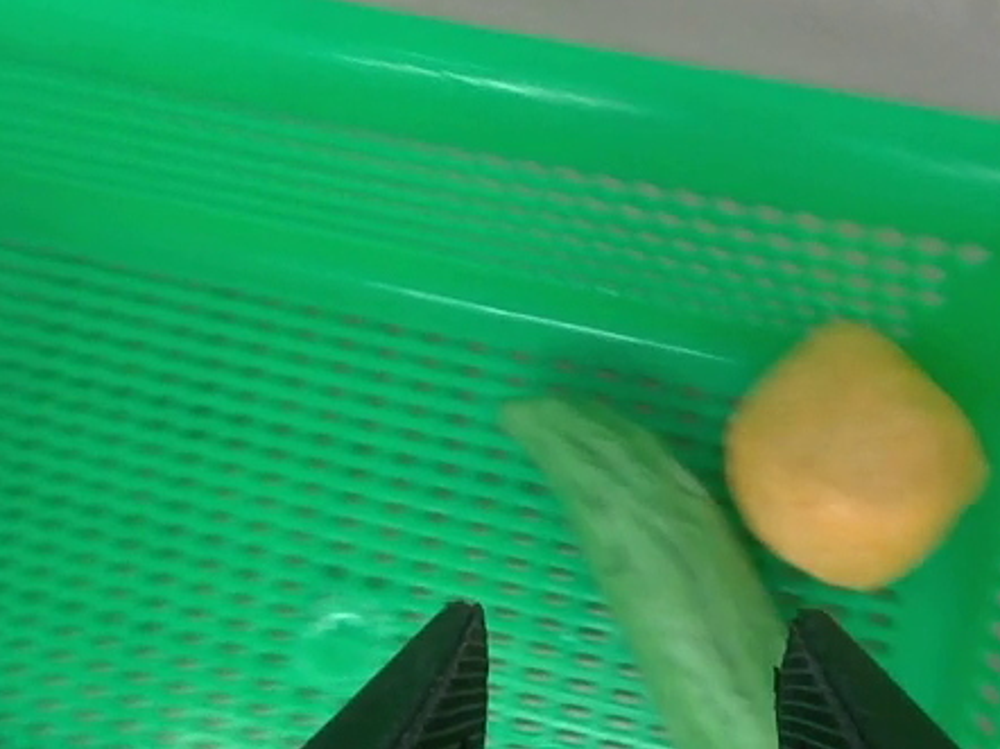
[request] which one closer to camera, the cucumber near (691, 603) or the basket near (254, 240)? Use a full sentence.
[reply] In the comparison between the cucumber near (691, 603) and the basket near (254, 240), the closer to the camera is the cucumber.
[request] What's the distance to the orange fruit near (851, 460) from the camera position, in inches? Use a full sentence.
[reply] From the viewpoint of this photo, the orange fruit near (851, 460) is 7.0 inches away.
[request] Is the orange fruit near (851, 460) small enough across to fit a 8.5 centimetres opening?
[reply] Yes.
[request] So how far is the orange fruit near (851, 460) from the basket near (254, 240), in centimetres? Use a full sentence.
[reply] A string stretched from the orange fruit near (851, 460) to the basket near (254, 240) would measure 16.5 centimetres.
